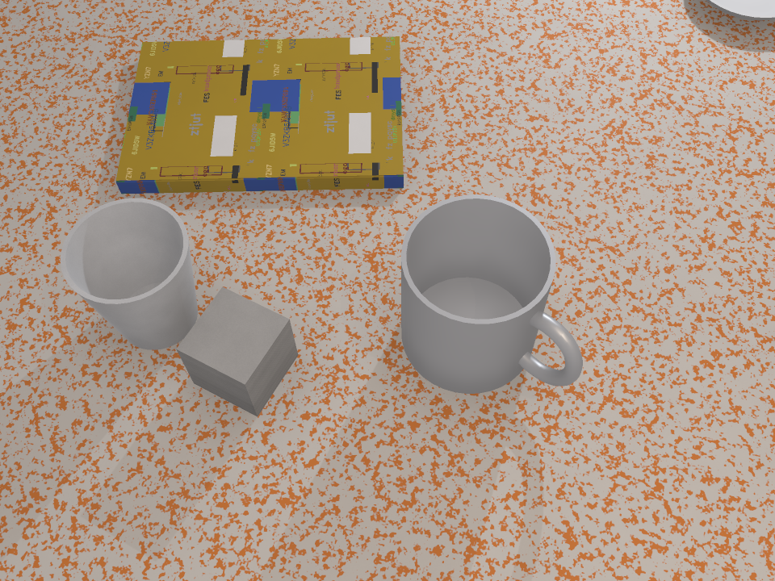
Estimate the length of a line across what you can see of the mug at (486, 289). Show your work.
Actual size ≈ 12.3 cm
Edge pixels: (478, 194), (495, 388)
Size in pixels = √((495 − 478)² + (388 − 194)²) = 195 px
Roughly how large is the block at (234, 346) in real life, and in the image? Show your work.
Actual size ≈ 6.6 cm
Edge pixels: (197, 321), (282, 378)
Size in pixels = √((282 − 197)² + (378 − 321)²) = 102 px
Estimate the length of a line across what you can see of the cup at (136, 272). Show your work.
Actual size ≈ 7.2 cm
Edge pixels: (99, 313), (183, 223)
Size in pixels = √((183 − 99)² + (313 − 223)²) = 123 px
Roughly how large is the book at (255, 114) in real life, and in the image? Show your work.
Actual size ≈ 20.9 cm
Edge pixels: (128, 117), (401, 112)
Size in pixels = √((401 − 128)² + (117 − 112)²) = 273 px
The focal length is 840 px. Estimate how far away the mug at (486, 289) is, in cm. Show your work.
Depth = focal length × actual size ÷ size in pixels = 840 × 12.3 ÷ 195 = 53.0 cm
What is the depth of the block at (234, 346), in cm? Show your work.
Depth = focal length × actual size ÷ size in pixels = 840 × 6.6 ÷ 102 = 54.4 cm
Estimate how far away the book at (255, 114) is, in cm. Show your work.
Depth = focal length × actual size ÷ size in pixels = 840 × 20.9 ÷ 273 = 64.3 cm
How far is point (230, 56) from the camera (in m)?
0.68
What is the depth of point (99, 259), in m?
0.54
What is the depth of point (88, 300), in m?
0.49
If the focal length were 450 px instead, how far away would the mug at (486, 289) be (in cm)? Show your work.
Depth = focal length × actual size ÷ size in pixels = 450 × 12.3 ÷ 195 = 28.4 cm
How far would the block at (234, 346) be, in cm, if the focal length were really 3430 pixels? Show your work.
Depth = focal length × actual size ÷ size in pixels = 3430 × 6.6 ÷ 102 = 221.9 cm
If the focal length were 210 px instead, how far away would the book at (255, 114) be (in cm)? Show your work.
Depth = focal length × actual size ÷ size in pixels = 210 × 20.9 ÷ 273 = 16.1 cm
